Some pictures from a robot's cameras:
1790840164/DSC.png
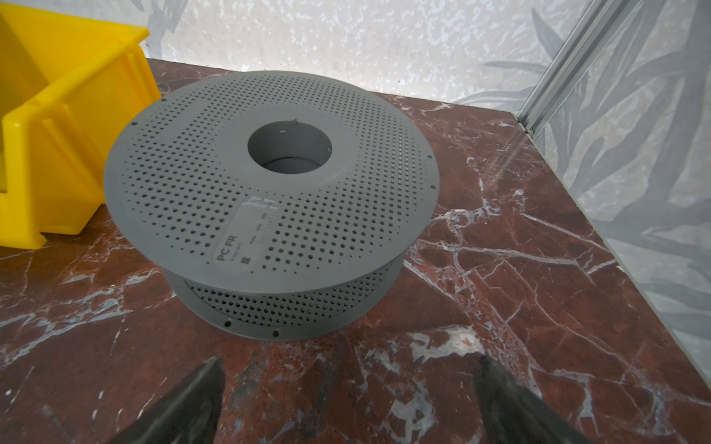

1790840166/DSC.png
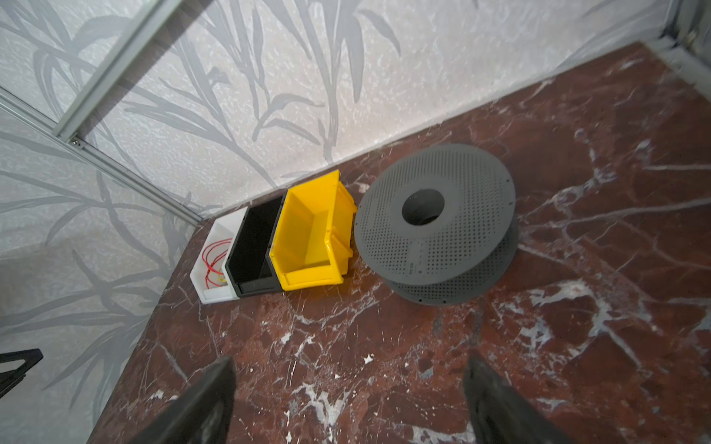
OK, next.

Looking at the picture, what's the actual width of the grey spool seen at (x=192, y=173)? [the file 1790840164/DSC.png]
8.3 inches.
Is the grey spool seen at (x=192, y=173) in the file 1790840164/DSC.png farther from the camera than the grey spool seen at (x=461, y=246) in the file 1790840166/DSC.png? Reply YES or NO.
NO.
